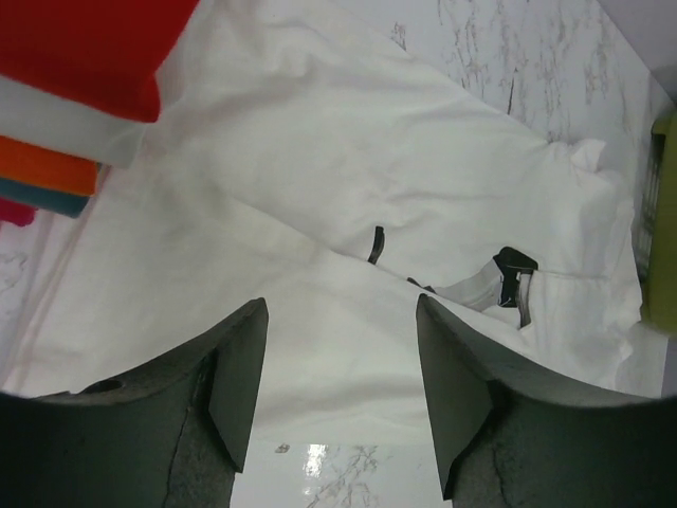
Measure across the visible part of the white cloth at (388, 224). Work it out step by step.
Real span ~ 33.3 cm
Edge pixels: (275, 440), (460, 88)
Span in pixels = sqrt((460 - 275)**2 + (440 - 88)**2) = 398 px
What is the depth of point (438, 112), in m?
0.36
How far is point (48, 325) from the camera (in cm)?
21.0
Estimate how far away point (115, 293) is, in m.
0.23
